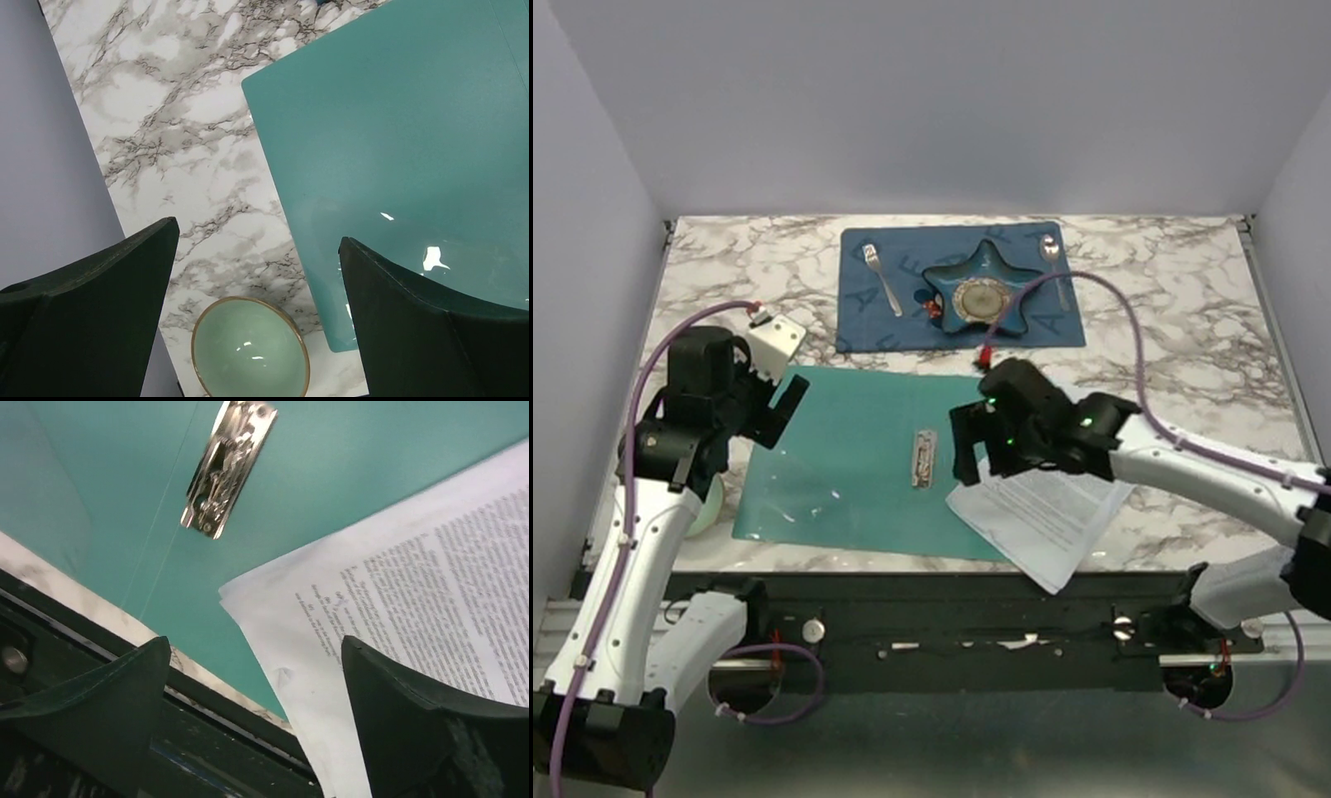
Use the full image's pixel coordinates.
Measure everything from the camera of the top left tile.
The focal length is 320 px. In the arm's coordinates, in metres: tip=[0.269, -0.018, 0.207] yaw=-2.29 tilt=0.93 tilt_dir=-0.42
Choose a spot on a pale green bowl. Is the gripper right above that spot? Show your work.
Pale green bowl: pixel (248, 352)
Where the gripper would land: (330, 220)
Offset right in the picture ≈ -0.085 m
Offset up in the picture ≈ -0.141 m
Picture right, in the arm's axes = (cos(yaw), sin(yaw)) = (cos(-2.29), sin(-2.29)) = (-0.659, -0.752)
Picture up, in the arm's axes = (-sin(yaw), cos(yaw)) = (0.752, -0.659)
Move = offset right × picture right + offset up × picture up = -0.085 × (-0.659, -0.752) + (-0.141) × (0.752, -0.659) = (-0.050, 0.157) m
Target = tip + move = (0.269, -0.018) + (-0.050, 0.157) = (0.219, 0.139) m
Length of the move = √((-0.050)² + 0.157²) = 0.165 m
Lined up (within 0.02 m)? 0.165 ≥ 0.02, so no
